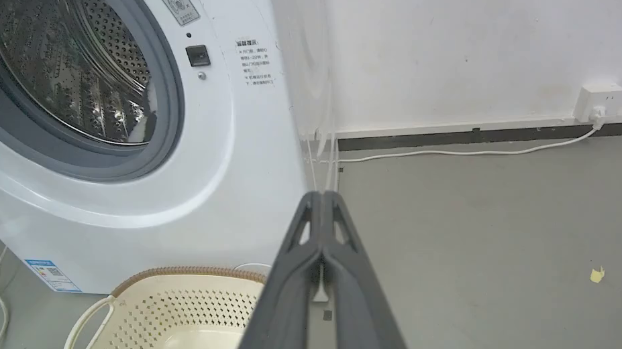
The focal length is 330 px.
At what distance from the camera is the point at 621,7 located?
712 millimetres

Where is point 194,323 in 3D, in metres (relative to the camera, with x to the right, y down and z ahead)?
(-0.217, 0.276, 0.602)

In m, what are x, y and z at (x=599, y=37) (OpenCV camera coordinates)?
(0.683, -0.327, 0.754)

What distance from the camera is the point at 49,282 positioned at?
671 millimetres

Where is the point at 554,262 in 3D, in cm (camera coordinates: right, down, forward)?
(47.3, 17.2, 62.1)

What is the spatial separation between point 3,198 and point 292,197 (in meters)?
0.483

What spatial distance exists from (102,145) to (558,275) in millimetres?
854

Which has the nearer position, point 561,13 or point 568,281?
point 568,281

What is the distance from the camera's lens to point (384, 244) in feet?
2.354

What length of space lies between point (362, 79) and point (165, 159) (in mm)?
582

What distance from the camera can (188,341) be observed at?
0.591 metres

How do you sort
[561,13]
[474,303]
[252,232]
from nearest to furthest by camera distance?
[252,232] < [474,303] < [561,13]

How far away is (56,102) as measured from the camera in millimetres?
561

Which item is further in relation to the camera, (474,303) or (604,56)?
(604,56)

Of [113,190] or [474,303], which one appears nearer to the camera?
[113,190]

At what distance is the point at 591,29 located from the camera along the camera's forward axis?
0.747 m

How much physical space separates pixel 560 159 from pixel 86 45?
1.094 m

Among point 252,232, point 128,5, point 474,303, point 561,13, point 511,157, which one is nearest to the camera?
point 128,5

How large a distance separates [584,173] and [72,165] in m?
1.083

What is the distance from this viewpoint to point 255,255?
52.8 centimetres

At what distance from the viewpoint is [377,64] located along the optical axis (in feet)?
2.767

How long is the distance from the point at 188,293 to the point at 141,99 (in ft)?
1.287

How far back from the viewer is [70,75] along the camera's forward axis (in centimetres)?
58.4
